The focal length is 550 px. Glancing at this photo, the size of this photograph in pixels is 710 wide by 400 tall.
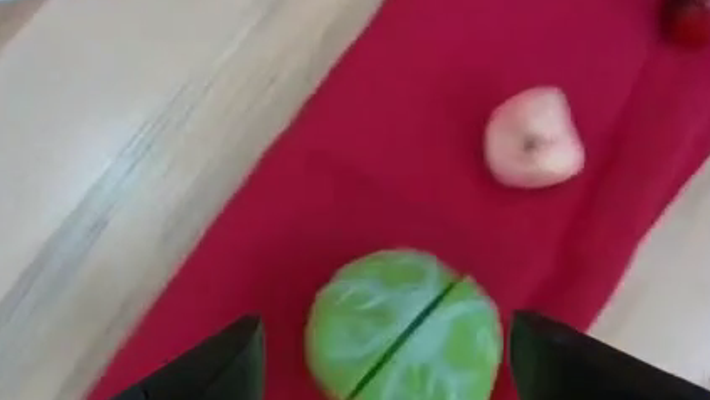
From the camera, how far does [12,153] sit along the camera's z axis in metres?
0.15

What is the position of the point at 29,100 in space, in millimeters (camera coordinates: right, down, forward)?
(-94, -29, 154)

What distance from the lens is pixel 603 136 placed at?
0.20 meters

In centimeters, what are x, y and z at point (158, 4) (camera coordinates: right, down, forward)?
(-6.0, -5.9, 16.7)

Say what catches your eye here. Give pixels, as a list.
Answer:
- round green produce (405, 345)

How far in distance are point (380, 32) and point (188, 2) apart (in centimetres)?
6.1

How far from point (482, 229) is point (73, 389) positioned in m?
0.13

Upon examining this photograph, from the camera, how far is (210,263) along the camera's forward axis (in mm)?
160

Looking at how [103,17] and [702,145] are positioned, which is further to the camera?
[702,145]

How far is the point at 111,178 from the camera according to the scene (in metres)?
0.16

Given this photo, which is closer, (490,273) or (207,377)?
(207,377)

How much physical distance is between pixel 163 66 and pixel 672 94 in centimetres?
17.8

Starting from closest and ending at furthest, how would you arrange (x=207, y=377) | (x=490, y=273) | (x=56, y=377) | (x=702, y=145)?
(x=207, y=377), (x=56, y=377), (x=490, y=273), (x=702, y=145)

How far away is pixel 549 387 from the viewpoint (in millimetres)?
88

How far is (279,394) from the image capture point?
0.494ft

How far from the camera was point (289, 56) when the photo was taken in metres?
0.18

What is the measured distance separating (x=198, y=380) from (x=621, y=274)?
0.16m

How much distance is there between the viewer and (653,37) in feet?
0.68
